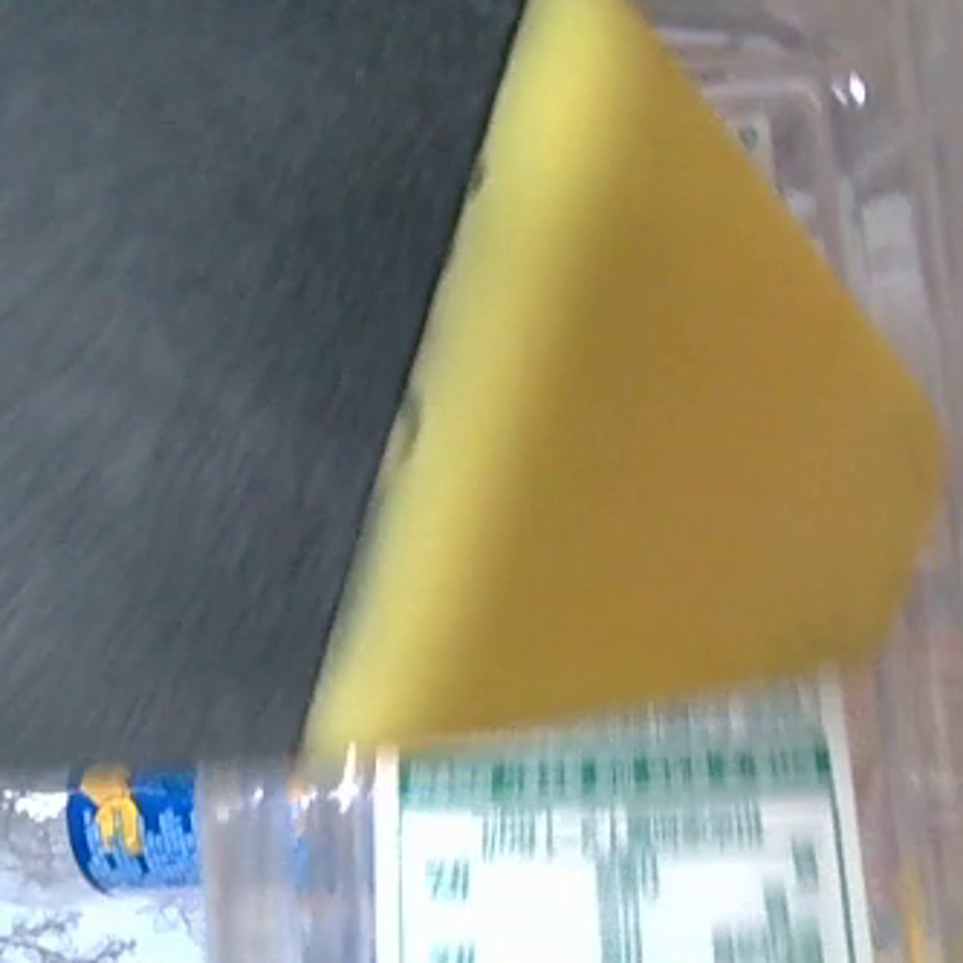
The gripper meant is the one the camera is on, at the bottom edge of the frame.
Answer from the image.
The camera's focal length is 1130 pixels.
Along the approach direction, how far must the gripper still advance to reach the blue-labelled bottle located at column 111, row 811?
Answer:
Estimated 190 mm.
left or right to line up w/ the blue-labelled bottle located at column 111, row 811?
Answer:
Easy: left.
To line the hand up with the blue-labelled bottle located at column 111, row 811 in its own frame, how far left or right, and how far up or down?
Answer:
Shift 80 mm to the left and 152 mm down.
